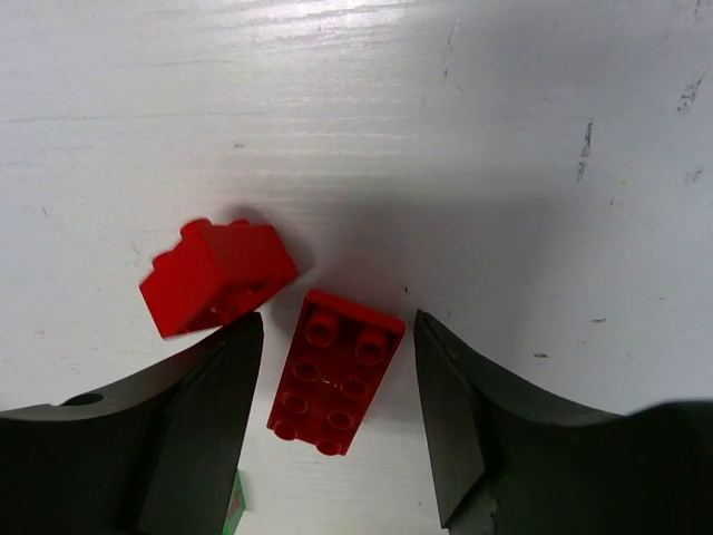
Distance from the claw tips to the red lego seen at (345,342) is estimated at 15 millimeters.
